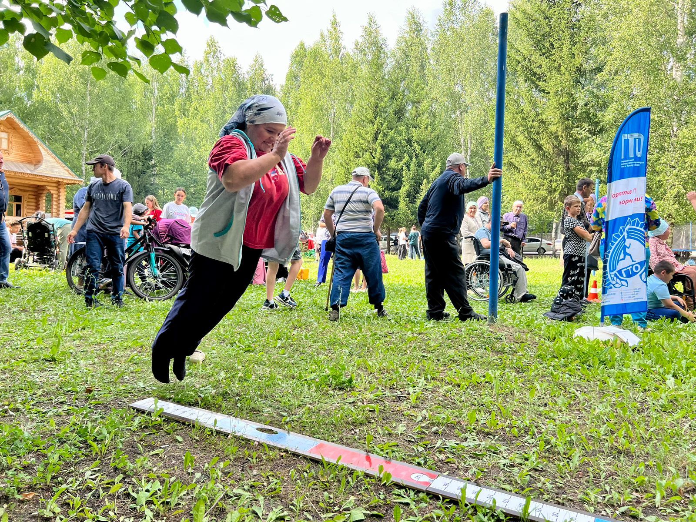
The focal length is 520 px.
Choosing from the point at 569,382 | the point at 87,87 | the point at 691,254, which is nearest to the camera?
the point at 569,382

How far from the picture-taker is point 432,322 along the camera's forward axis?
21.3 feet

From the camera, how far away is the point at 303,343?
539 centimetres

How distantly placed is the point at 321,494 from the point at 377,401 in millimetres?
1316

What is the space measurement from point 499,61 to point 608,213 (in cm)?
210

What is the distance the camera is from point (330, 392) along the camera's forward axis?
381 cm

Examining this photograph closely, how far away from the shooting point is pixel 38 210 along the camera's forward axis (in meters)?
28.5

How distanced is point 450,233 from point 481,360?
2.21 meters

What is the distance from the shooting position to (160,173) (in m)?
41.9

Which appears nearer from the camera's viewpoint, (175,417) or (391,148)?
(175,417)

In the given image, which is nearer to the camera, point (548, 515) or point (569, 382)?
point (548, 515)

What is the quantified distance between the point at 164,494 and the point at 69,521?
14.9 inches

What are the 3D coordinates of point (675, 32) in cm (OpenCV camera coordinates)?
(1423, -990, 2255)

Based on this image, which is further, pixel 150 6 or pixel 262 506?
pixel 150 6

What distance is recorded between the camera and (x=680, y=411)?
3406 mm

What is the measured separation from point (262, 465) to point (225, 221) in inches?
54.8

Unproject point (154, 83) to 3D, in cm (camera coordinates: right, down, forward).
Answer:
(-1590, -1458, 4262)

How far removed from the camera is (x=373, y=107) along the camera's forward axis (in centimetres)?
3644

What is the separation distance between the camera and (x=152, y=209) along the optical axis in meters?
10.6

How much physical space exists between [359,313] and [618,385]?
154 inches

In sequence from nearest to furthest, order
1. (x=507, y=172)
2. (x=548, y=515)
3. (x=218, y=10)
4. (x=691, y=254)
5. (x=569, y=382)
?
(x=548, y=515)
(x=218, y=10)
(x=569, y=382)
(x=691, y=254)
(x=507, y=172)

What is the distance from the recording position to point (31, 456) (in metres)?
2.69

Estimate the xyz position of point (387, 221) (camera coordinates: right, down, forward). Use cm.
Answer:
(273, -276, 3597)
